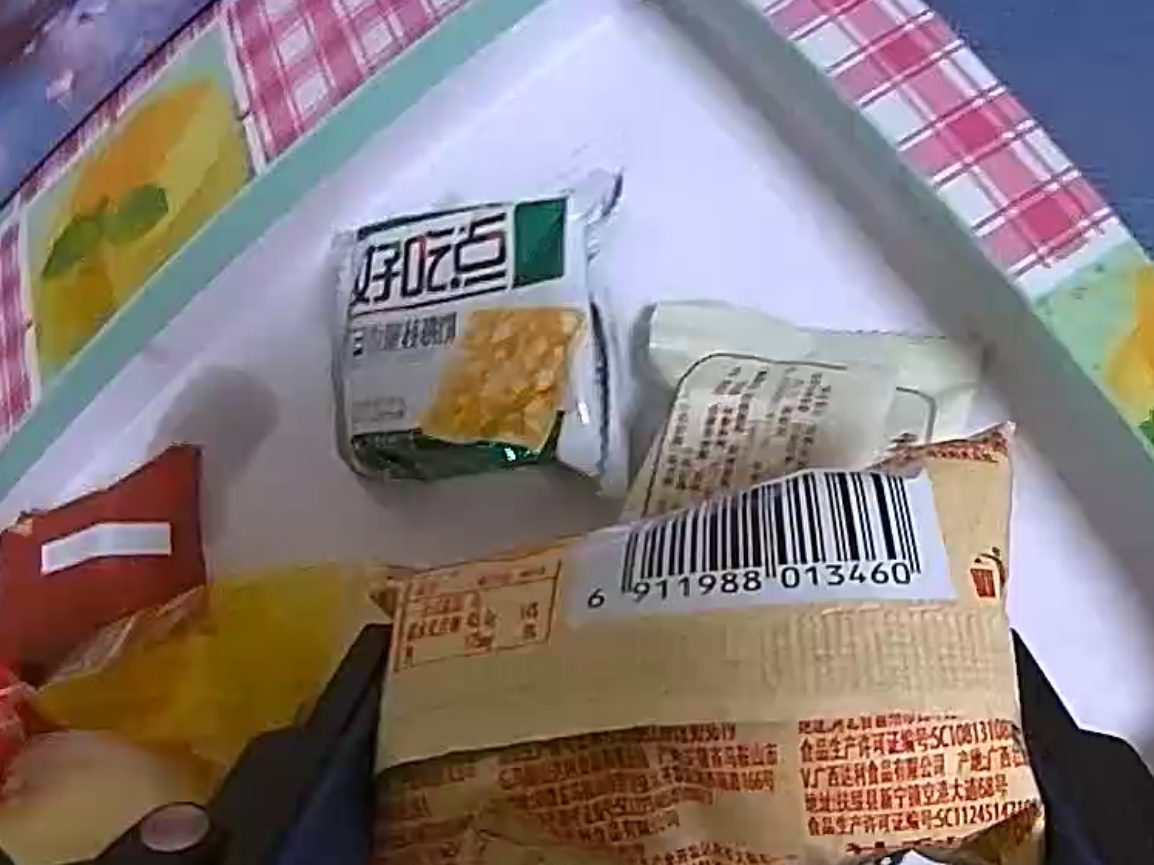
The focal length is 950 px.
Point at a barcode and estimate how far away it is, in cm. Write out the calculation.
Pixel: (819, 514)
Endpoints: (632, 531), (916, 525)
Apparent size = √((916 - 632)² + (531 - 525)²) = 284 px
True size ≈ 3.1 cm
Distance from the camera = focal length × true size / apparent size = 950 × 3.1 / 284 = 10.4 cm
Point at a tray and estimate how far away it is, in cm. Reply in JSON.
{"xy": [614, 54], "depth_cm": 22.7}
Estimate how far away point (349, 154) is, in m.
0.225
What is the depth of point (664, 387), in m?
0.178
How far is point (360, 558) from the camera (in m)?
0.208
